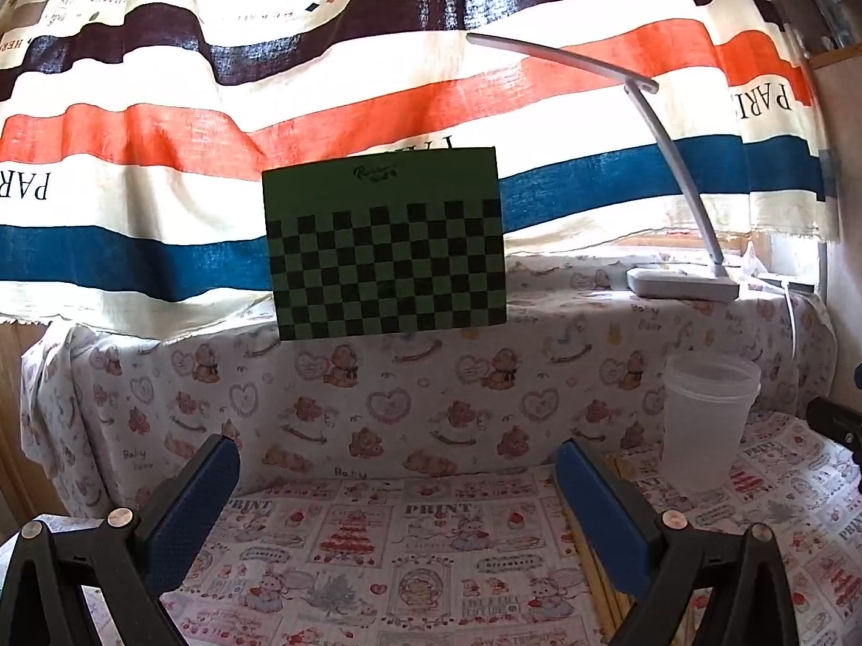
is the green checkered board @ (x=409, y=267) thinner than 6 inches across
Yes or no? Answer: Yes.
Between the green checkered board @ (x=409, y=267) and the striped cloth @ (x=165, y=64), what's the distance? Answer in a sentence. Answer: A string stretched from the green checkered board @ (x=409, y=267) to the striped cloth @ (x=165, y=64) would measure 12.4 inches.
Roughly how long would you say the green checkered board @ (x=409, y=267) is? Answer in a sentence. Answer: At full length, the green checkered board @ (x=409, y=267) measures close to 6.7 inches.
